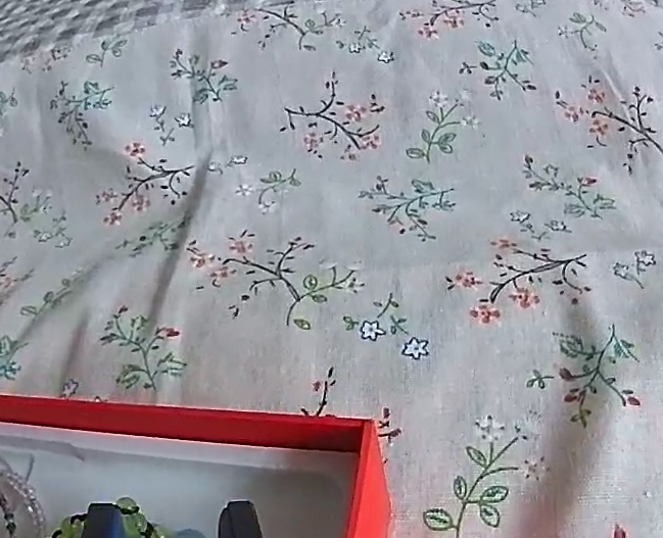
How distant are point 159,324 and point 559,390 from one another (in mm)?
156

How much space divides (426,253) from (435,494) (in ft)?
0.353

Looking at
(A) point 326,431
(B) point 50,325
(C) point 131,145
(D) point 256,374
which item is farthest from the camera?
(C) point 131,145

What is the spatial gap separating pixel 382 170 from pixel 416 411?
0.149 meters

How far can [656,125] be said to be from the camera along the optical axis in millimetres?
304

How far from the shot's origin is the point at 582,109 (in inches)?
12.54

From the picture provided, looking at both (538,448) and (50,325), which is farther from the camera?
(50,325)

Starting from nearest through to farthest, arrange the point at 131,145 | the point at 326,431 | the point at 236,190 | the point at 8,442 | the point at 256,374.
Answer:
1. the point at 326,431
2. the point at 8,442
3. the point at 256,374
4. the point at 236,190
5. the point at 131,145

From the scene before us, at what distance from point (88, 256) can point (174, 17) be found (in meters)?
0.187

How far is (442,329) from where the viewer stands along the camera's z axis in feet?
0.751

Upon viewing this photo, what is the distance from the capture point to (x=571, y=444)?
0.190m

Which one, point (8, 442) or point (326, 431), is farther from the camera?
point (8, 442)

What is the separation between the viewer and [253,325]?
0.241m

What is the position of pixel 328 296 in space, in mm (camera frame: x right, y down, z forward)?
(-1, 11, 247)

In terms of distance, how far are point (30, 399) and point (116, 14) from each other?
0.348 meters

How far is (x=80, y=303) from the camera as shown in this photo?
0.882 ft

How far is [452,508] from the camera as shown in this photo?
0.601ft

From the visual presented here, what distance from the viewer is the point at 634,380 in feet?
0.655

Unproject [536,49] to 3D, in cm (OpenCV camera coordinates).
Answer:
(12.2, -12.6, 33.3)

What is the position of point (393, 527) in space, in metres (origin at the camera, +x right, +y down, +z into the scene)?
(0.022, 0.077, 0.181)

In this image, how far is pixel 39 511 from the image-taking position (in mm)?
162

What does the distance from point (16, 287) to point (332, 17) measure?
0.240 meters

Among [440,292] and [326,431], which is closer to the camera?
[326,431]
